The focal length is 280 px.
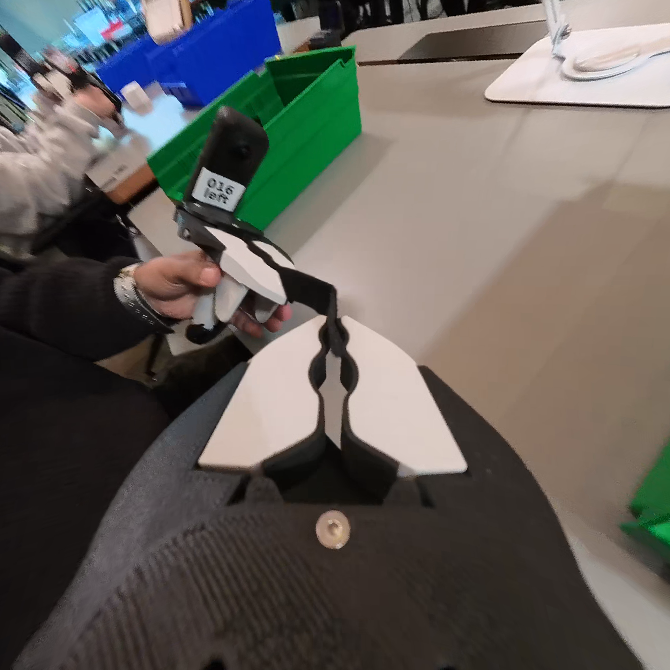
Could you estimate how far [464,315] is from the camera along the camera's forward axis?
9.70 inches

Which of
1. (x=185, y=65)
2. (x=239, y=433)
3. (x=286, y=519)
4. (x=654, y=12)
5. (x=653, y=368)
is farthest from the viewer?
(x=185, y=65)

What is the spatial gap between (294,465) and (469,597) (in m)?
0.041

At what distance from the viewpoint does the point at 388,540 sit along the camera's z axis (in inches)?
1.93

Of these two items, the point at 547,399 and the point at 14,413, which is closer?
the point at 547,399

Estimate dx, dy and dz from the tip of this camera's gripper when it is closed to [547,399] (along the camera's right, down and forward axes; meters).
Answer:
(0.147, 0.052, 0.049)

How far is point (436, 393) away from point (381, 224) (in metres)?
0.297

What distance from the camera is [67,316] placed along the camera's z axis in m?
0.303

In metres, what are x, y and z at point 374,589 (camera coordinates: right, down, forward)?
(0.006, 0.039, 0.043)

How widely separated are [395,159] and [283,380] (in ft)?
1.369

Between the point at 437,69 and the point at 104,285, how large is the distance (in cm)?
61.8

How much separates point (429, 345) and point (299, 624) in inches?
8.79

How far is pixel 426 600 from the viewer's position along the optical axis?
4.3 centimetres

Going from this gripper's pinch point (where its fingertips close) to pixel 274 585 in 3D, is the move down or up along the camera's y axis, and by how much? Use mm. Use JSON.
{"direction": "down", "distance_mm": 46}

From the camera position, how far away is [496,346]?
224 millimetres

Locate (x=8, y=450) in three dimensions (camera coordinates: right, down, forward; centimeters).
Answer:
(-23.5, 8.3, 20.2)

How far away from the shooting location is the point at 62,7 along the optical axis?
12.547 feet

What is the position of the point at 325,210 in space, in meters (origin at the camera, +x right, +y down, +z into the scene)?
(-0.013, -0.173, 0.390)

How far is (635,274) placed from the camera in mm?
217

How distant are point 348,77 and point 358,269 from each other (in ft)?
0.976

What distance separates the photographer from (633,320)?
20.1 centimetres

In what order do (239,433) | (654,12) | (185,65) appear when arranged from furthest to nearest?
(185,65), (654,12), (239,433)

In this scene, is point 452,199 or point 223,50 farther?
point 223,50

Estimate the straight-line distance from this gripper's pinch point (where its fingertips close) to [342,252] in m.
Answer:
0.212

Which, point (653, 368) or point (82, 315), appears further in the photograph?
point (82, 315)

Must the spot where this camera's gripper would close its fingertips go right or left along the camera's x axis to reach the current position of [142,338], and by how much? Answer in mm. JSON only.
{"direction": "left", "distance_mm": 230}

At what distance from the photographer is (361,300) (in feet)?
0.957
